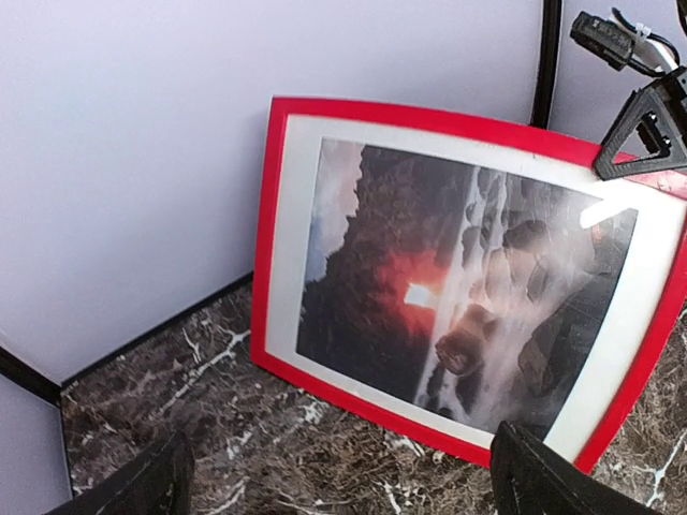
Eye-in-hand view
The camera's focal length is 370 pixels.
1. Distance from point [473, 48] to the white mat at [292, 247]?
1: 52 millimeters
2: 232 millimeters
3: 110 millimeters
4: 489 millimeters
4
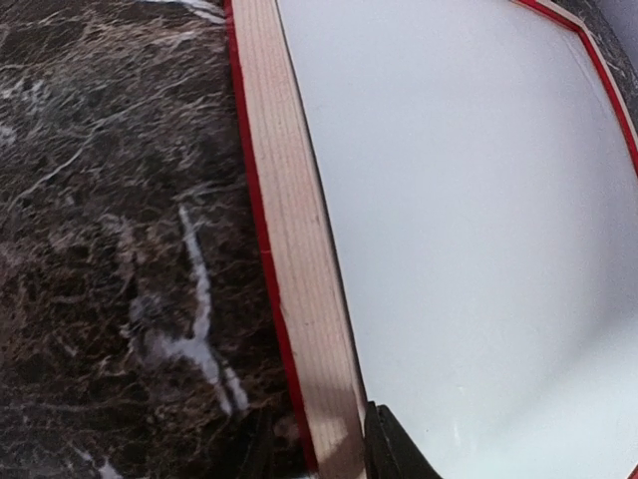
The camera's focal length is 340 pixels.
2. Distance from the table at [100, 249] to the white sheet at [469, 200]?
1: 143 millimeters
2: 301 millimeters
1
